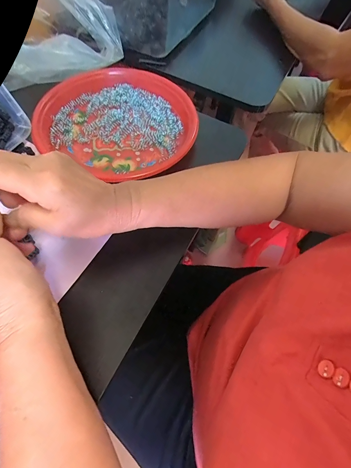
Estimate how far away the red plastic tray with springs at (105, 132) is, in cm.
38.8
